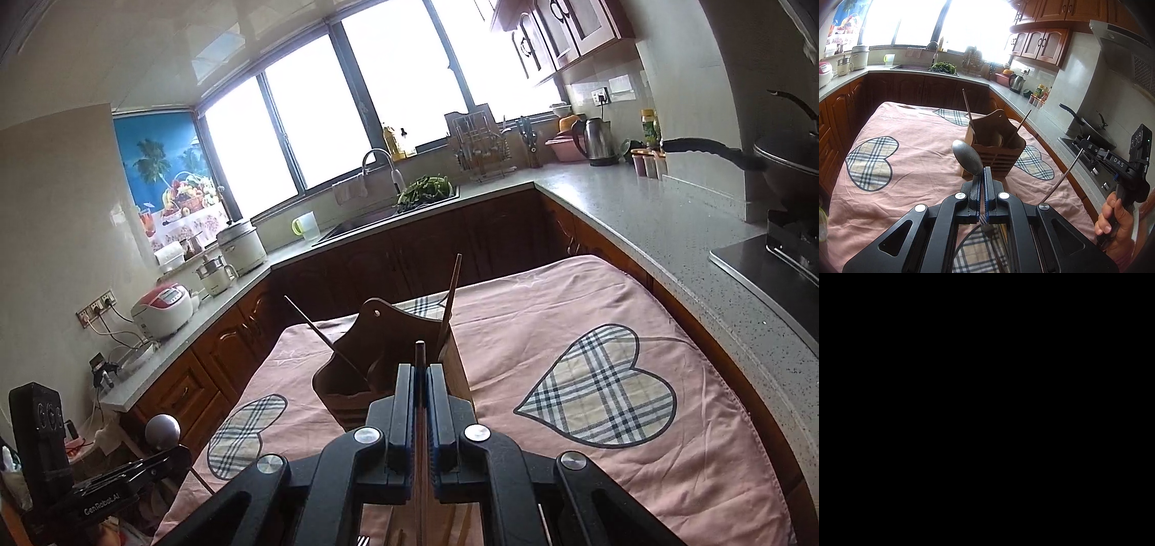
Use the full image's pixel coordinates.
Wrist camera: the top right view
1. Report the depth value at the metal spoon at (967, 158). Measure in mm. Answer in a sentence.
From where the picture was taken, the metal spoon at (967, 158) is about 107 mm away.
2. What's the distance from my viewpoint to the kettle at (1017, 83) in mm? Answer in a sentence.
The kettle at (1017, 83) is at a depth of 1481 mm.
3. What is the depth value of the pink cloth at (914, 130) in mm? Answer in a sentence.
From the viewpoint of this photo, the pink cloth at (914, 130) is 432 mm away.
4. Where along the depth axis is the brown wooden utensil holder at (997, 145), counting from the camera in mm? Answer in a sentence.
The estimated depth of the brown wooden utensil holder at (997, 145) from the camera is 313 mm.
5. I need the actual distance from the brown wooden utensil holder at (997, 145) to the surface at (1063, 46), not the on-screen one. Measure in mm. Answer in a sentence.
The segment joining the brown wooden utensil holder at (997, 145) and the surface at (1063, 46) has a length of 1108 mm.
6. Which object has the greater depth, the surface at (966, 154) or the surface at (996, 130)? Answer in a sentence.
Of the pair the surface at (966, 154) and the surface at (996, 130), the one farther out is the surface at (996, 130).
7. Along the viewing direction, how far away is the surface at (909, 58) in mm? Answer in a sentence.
Seen from the camera, the surface at (909, 58) lies at a depth of 1343 mm.
